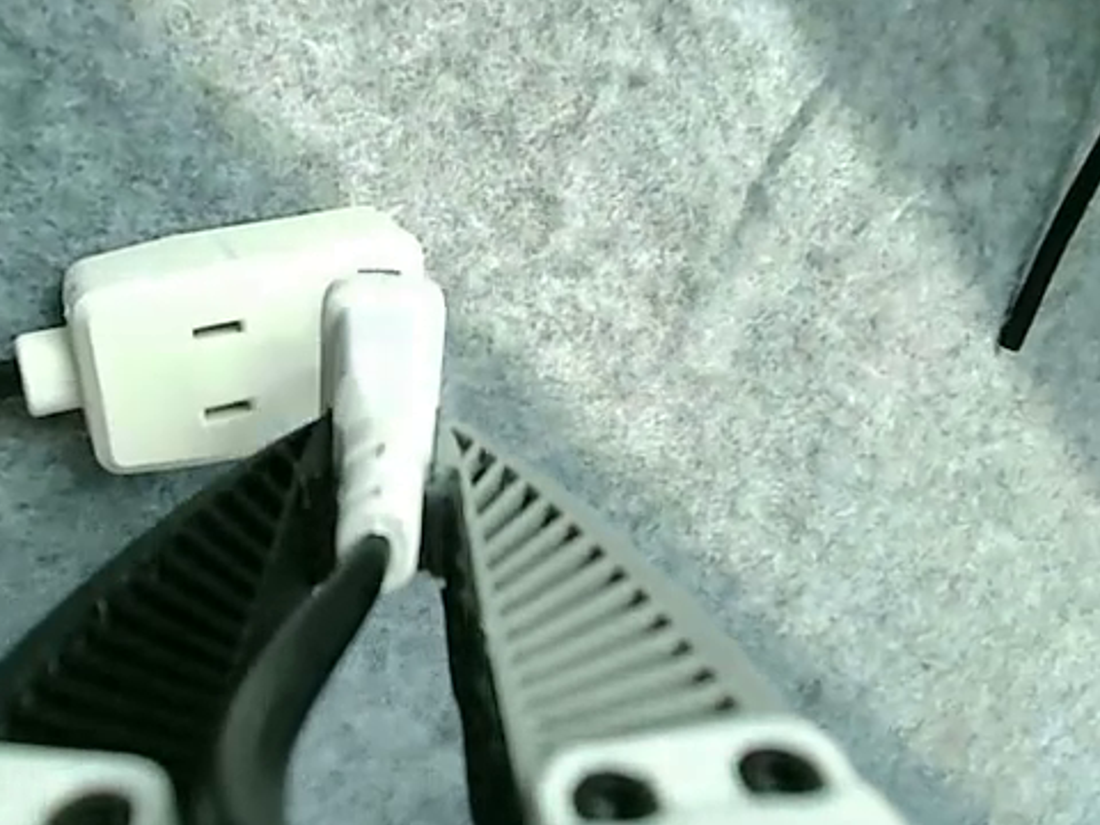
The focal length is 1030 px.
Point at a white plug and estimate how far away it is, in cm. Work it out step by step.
Pixel: (383, 324)
Endpoints: (368, 536), (388, 275)
Size in the image = √((388 - 368)² + (536 - 275)²) = 262 px
Physical size ≈ 3.2 cm
Distance = focal length · physical size / size in the image = 1030 · 3.2 / 262 = 12.6 cm
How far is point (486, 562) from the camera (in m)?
0.10
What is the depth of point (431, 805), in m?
0.22
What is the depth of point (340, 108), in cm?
16.0
